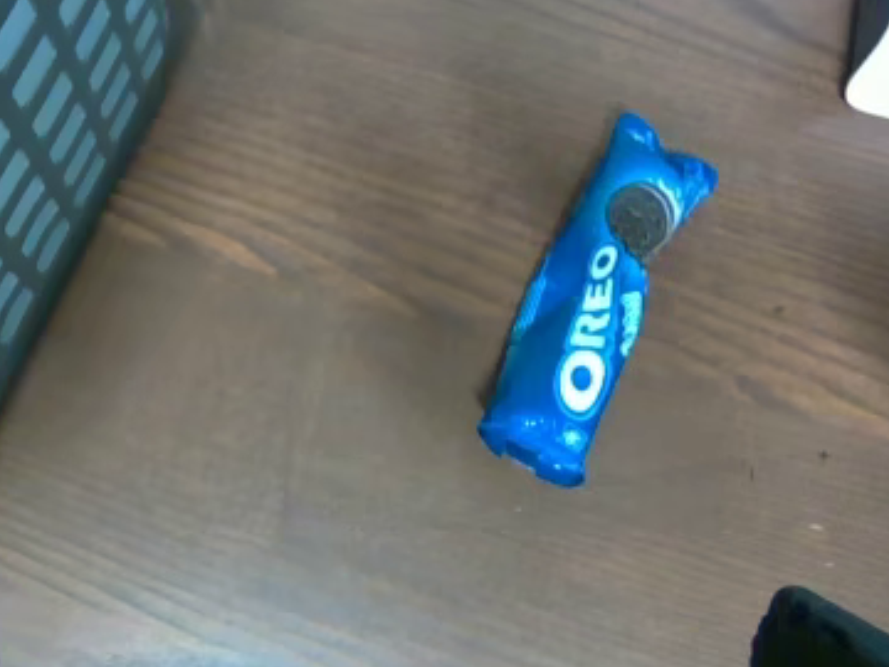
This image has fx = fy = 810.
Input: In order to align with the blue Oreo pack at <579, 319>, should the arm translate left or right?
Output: Right
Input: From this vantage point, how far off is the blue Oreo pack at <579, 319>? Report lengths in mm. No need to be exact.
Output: Approx. 386 millimeters
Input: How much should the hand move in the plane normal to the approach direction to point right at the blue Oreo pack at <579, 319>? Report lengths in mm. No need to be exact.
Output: 101 millimeters to the right, 86 millimeters down
